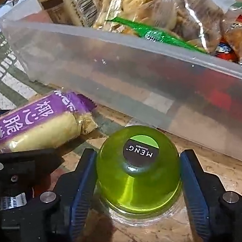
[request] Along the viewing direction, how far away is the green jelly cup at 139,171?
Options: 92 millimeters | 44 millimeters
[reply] 92 millimeters
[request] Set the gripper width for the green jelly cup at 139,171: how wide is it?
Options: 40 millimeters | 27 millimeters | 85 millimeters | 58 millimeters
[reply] 40 millimeters
